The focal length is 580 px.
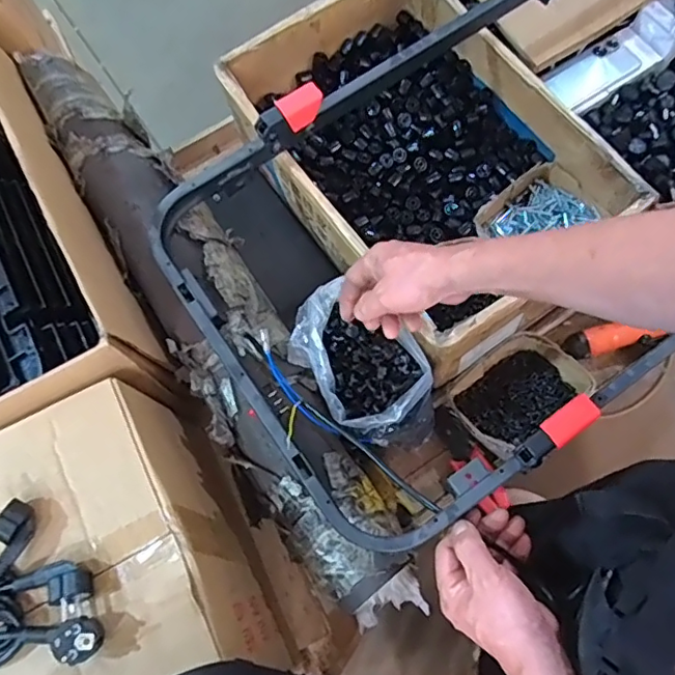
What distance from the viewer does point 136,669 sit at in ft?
1.666

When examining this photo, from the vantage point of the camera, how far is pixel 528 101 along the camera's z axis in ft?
2.646

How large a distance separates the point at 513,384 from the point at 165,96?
1.736 metres

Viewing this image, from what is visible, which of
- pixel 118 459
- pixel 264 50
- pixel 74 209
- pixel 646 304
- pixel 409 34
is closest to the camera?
pixel 646 304

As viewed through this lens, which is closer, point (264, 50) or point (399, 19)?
point (264, 50)

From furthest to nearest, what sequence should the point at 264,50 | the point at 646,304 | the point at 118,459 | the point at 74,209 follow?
the point at 264,50
the point at 74,209
the point at 118,459
the point at 646,304

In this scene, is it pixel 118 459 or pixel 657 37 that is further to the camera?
pixel 657 37

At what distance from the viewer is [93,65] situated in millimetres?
2075

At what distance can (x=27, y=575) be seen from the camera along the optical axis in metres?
0.547

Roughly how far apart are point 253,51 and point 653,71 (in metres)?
0.612

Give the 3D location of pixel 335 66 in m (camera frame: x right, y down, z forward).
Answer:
(-0.001, -0.432, 0.939)

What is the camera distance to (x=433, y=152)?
88.5 centimetres

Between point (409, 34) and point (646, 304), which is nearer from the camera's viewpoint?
point (646, 304)

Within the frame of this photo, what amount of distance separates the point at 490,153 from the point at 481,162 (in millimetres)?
18

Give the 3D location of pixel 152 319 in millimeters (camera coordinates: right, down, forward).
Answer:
(-225, -21, 733)

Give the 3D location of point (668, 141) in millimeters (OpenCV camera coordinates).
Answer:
(487, -288, 826)

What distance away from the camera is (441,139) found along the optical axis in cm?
88.3

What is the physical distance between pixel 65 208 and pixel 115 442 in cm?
30.0

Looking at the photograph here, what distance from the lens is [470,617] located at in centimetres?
49.9

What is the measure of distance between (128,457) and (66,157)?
0.441m

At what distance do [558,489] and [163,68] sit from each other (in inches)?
71.67

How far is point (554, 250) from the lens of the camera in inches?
18.12

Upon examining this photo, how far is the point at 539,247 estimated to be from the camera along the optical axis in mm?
467
